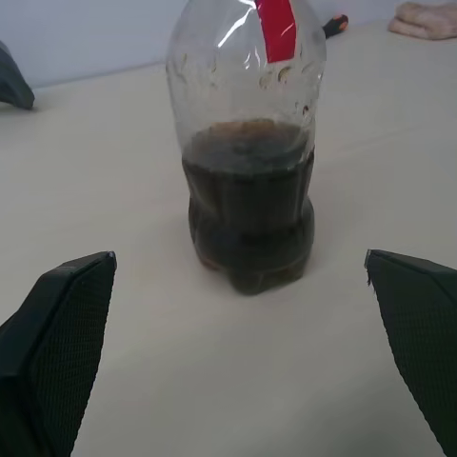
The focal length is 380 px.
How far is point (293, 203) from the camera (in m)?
0.164
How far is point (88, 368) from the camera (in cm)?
7.9
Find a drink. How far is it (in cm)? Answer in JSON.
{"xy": [249, 214], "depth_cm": 16.2}
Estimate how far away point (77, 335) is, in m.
0.074
